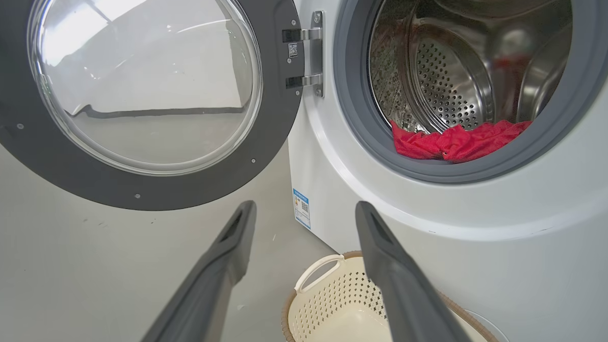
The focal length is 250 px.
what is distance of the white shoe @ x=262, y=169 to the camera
Can't see any white shoe
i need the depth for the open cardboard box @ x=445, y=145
Not in frame
